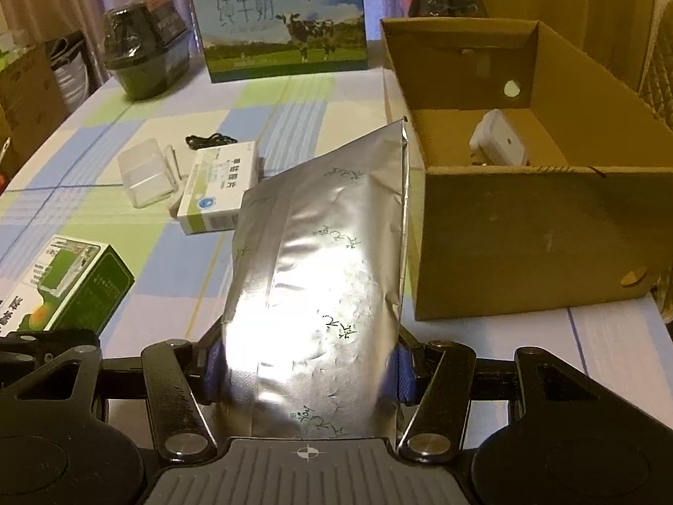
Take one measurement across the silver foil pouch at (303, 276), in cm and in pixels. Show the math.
Real size ~ 5.3 cm
Endpoints: (232, 273), (402, 282)
Apparent size = sqrt((402 - 232)**2 + (282 - 273)**2) = 170 px
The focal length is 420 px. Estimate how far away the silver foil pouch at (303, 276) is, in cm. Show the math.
Depth = focal length * real size / apparent size = 420 * 5.3 / 170 = 13.1 cm
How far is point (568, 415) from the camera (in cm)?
5.8
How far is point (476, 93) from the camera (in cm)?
49.3
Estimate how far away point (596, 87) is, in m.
0.316
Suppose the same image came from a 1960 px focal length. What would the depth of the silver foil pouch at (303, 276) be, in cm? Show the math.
Depth = focal length * real size / apparent size = 1960 * 5.3 / 170 = 61.1 cm
